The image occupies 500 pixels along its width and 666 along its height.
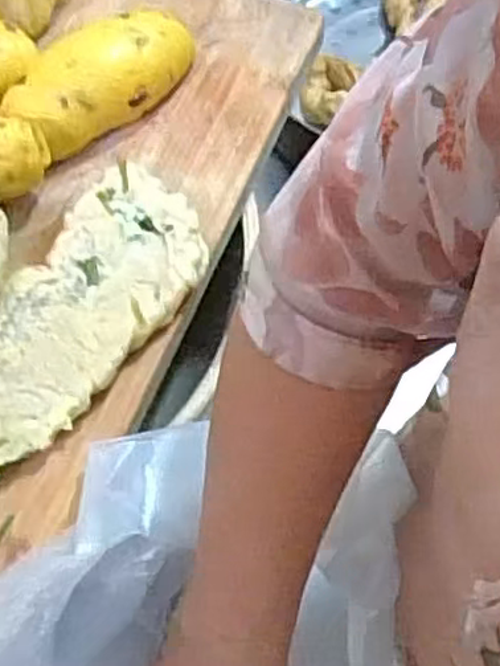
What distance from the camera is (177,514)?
1.300ft

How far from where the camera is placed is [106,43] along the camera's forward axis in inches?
18.29

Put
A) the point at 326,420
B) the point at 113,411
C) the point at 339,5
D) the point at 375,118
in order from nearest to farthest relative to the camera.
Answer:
the point at 375,118 < the point at 326,420 < the point at 113,411 < the point at 339,5

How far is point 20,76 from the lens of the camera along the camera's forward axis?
0.48 meters

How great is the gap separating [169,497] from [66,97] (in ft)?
0.72

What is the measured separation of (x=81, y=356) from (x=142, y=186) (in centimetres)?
9.9

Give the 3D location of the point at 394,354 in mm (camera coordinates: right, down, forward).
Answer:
(56, 8, 316)

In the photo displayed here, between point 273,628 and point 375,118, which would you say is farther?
point 273,628

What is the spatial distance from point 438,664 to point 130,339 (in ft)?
0.66

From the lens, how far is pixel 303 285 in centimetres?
29.8

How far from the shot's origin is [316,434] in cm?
33.1

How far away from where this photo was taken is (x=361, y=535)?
0.37 meters

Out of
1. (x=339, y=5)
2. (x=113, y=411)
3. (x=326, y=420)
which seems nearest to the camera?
(x=326, y=420)

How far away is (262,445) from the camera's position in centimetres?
33.7

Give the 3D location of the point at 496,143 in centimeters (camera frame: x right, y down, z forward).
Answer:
(7.0, -5.4, 23.2)

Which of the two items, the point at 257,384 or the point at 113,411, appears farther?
the point at 113,411

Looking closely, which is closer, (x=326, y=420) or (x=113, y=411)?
(x=326, y=420)

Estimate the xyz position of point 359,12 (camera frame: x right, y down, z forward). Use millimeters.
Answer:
(100, -290, 742)

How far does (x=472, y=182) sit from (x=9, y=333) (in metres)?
0.25

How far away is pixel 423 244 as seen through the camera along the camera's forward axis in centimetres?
27.1

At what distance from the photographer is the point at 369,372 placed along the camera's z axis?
0.32 meters

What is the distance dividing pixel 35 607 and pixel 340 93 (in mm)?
485
